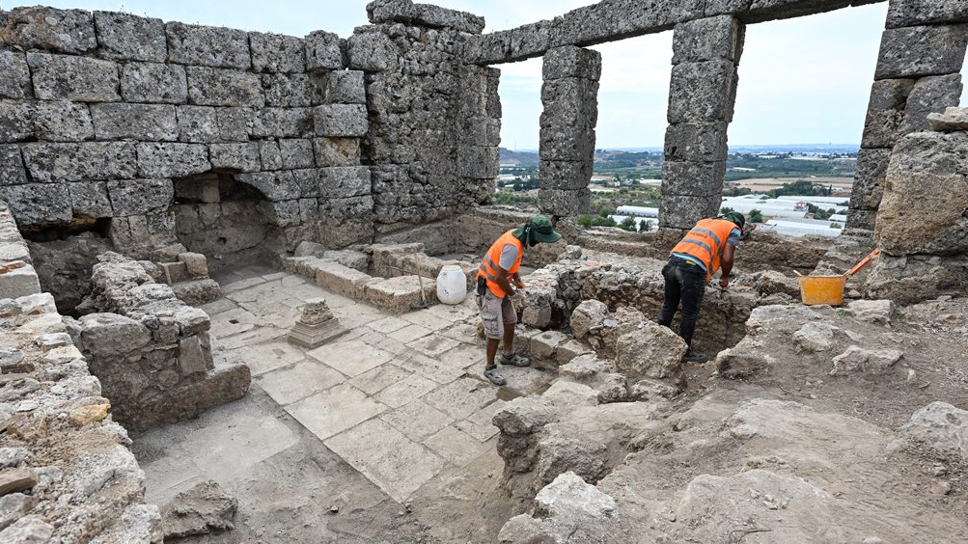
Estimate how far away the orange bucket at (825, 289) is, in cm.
434.8
